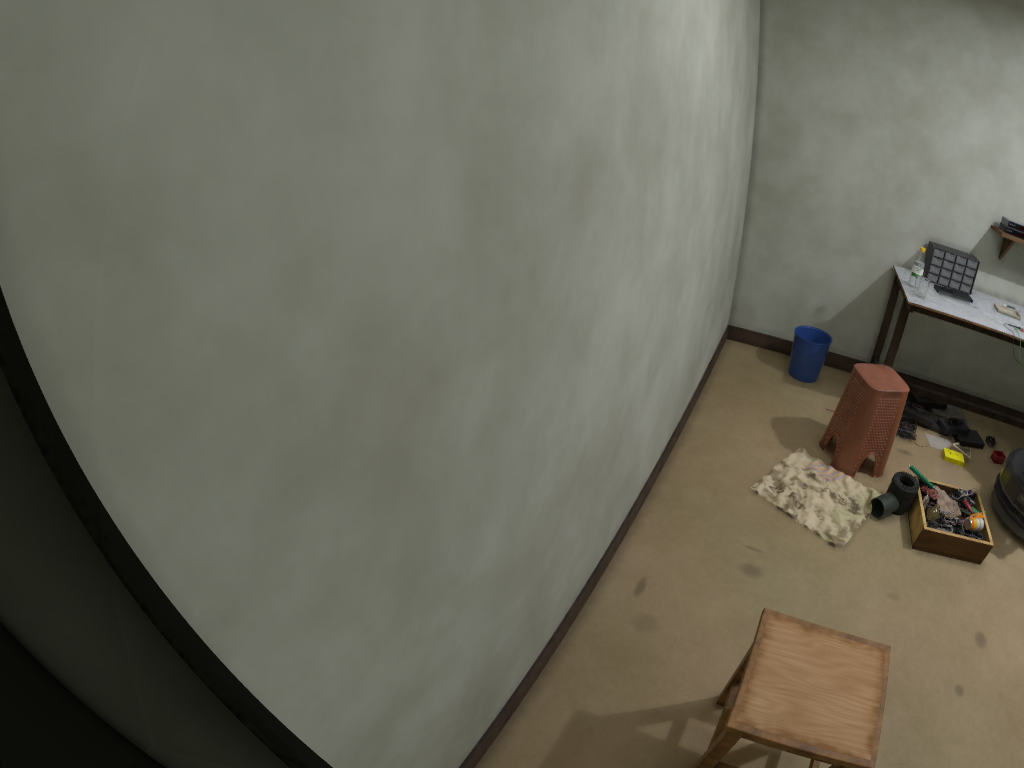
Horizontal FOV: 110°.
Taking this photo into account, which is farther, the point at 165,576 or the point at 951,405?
the point at 951,405

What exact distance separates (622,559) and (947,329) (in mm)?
2471

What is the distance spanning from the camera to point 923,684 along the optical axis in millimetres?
1195

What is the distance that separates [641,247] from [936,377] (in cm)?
273.1

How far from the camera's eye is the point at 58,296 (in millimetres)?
237

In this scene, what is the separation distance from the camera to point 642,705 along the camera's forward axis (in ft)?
4.351

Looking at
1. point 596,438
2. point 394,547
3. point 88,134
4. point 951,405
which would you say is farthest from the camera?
point 951,405

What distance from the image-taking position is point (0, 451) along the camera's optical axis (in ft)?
0.713

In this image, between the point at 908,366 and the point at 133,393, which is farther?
the point at 908,366

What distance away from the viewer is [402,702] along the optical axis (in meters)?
0.754

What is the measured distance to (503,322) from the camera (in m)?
0.722

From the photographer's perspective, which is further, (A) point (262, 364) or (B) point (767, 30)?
(B) point (767, 30)

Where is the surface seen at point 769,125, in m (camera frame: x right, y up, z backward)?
(1.453, 1.459, -2.520)

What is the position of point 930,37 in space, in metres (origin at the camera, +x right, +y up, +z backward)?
(2.200, 1.822, -1.754)

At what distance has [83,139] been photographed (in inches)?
8.68

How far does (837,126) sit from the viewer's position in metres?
2.308

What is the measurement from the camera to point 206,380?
1.161 feet

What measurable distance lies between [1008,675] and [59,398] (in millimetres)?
2470

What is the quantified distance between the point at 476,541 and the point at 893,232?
293.1 centimetres

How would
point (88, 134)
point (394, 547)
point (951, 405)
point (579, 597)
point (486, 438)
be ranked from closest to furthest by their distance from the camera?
point (88, 134) < point (394, 547) < point (486, 438) < point (579, 597) < point (951, 405)

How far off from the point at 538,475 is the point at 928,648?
1637mm

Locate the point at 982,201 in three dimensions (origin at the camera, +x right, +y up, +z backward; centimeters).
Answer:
(258.8, 100.4, -199.5)

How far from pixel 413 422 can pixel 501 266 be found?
0.232 m
